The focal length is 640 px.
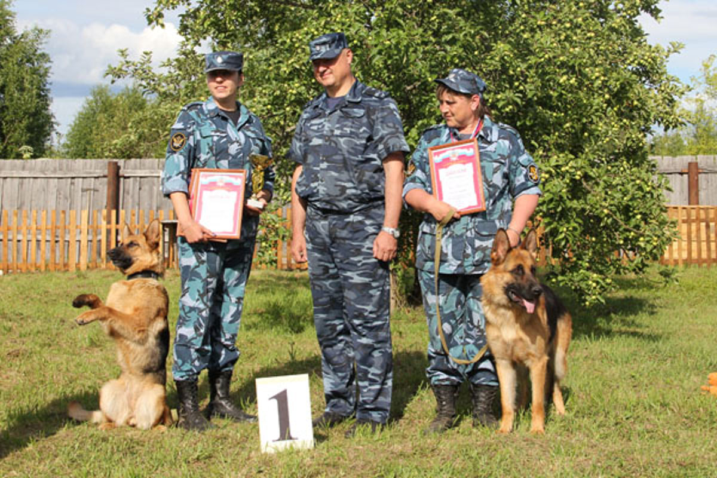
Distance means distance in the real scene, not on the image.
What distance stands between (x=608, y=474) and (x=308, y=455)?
62.7 inches

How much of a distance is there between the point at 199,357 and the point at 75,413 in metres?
0.95

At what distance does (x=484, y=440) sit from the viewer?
12.7ft

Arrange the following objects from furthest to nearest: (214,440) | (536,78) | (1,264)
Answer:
(1,264) > (536,78) > (214,440)

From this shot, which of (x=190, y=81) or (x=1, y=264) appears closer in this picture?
(x=190, y=81)

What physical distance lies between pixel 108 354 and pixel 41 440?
261cm

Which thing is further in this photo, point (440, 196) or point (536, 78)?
point (536, 78)

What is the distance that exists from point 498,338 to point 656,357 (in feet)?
10.2

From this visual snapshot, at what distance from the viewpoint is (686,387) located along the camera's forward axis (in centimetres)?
515

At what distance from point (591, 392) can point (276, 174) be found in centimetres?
458

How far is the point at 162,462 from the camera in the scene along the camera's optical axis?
11.7 feet

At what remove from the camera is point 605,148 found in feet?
24.0

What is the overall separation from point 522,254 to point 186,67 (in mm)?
7284

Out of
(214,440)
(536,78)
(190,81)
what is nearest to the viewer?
(214,440)

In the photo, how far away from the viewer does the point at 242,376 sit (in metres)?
5.73

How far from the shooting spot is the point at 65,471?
3453 millimetres

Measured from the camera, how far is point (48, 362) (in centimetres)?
614

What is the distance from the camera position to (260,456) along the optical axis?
11.8 ft

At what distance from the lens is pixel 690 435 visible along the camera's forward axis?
13.0 ft

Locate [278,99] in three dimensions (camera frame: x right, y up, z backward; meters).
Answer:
(-0.90, 1.57, -7.24)

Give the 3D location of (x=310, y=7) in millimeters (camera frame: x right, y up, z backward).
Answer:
(-623, 3000, -8336)

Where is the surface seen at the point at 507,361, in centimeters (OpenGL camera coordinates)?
(95, -78, -411)

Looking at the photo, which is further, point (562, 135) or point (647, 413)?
point (562, 135)
